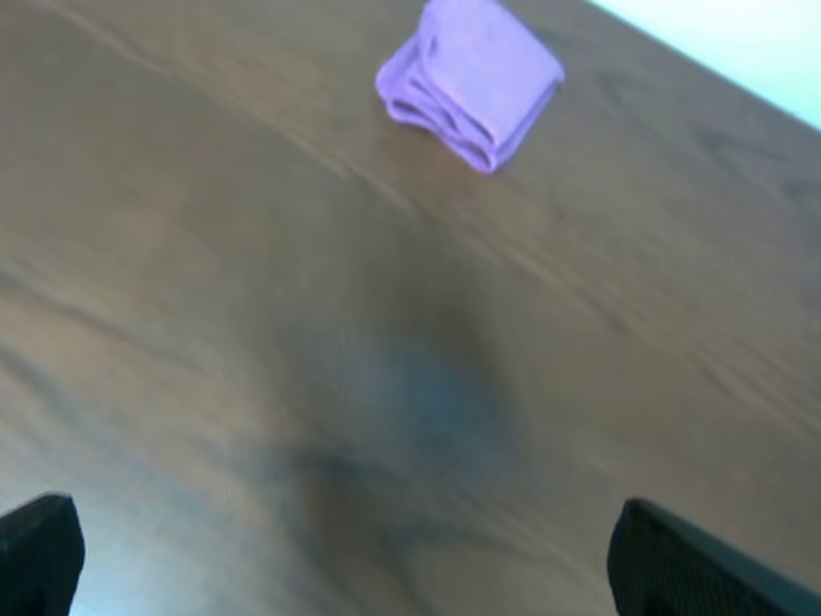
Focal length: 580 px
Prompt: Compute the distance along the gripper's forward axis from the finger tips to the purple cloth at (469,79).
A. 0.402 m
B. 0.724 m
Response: A

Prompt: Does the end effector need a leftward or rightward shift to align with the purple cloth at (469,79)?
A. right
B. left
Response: A

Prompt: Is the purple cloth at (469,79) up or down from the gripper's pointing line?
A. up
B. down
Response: A

